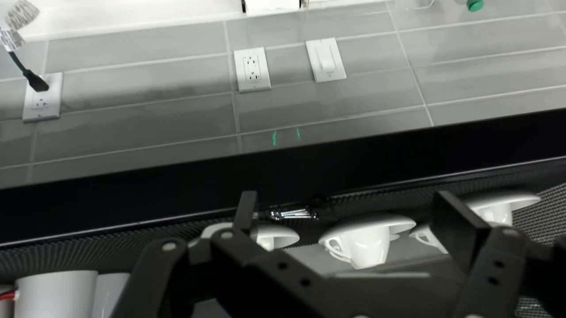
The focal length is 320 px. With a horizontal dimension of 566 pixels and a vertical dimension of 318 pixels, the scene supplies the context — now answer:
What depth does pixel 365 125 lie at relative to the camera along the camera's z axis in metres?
0.718

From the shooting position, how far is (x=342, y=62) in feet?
2.558

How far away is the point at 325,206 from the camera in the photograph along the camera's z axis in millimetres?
289

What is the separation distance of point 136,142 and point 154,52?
23.7 centimetres

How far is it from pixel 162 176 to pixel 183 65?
1.839 feet

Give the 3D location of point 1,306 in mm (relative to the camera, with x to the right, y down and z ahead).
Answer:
(-344, 176, 394)

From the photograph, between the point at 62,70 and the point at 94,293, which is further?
the point at 62,70

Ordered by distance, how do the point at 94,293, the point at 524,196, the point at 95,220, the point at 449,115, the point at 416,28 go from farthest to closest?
1. the point at 416,28
2. the point at 449,115
3. the point at 94,293
4. the point at 524,196
5. the point at 95,220

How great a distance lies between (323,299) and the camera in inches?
3.02

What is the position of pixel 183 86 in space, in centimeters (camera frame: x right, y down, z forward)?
(-23.0, -17.0, 73.9)

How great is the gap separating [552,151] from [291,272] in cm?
30.6

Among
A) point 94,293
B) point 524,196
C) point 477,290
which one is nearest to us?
point 477,290

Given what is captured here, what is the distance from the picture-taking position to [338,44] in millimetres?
800

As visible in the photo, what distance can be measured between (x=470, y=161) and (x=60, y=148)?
73.6 centimetres

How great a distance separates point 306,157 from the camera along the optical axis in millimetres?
278

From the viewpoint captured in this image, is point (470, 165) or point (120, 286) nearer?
point (470, 165)

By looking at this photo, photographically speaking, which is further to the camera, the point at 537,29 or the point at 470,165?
the point at 537,29

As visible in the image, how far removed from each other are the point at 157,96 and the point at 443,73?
2.197ft

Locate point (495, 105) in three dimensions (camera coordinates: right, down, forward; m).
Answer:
(0.486, -0.129, 0.749)

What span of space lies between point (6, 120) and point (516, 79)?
3.787ft

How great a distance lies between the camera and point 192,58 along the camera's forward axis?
0.770m

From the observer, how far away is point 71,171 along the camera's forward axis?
0.654 m

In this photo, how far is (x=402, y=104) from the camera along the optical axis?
74.2 centimetres
